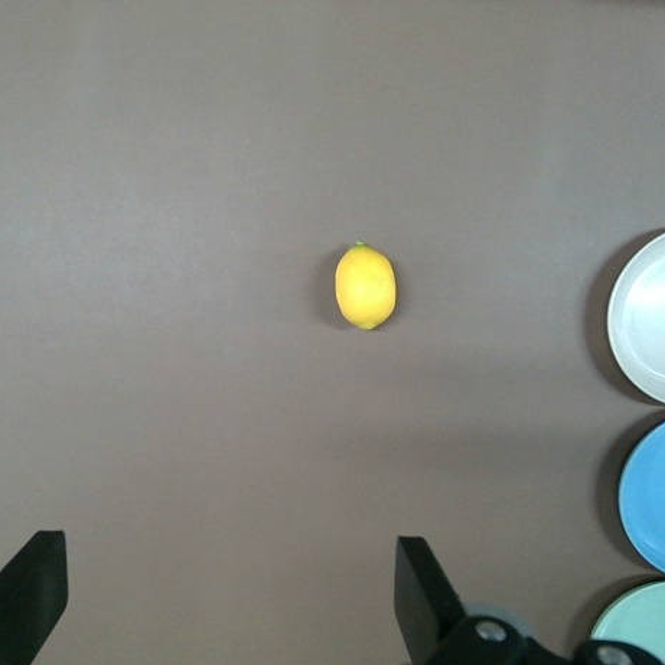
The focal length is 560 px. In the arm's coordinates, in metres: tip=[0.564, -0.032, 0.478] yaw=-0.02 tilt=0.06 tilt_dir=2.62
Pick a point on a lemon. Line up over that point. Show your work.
Lemon: pixel (367, 287)
Spot straight below the gripper: (279, 381)
Offset right in the image ≈ 0.092 m
Offset up in the image ≈ 0.101 m
Image right, in the arm's axes = (cos(yaw), sin(yaw)) = (cos(-0.02), sin(-0.02)) = (1.000, -0.020)
Image up, in the arm's axes = (-sin(yaw), cos(yaw)) = (0.020, 1.000)
Move = offset right × image right + offset up × image up = 0.092 × (1.000, -0.020) + 0.101 × (0.020, 1.000) = (0.094, 0.099) m
Target = tip + move = (0.564, -0.032) + (0.094, 0.099) = (0.658, 0.067) m
Distance to move = √(0.094² + 0.099²) = 0.137 m
Lined up to begin with (within 0.02 m)? 0.137 ≥ 0.02, so no
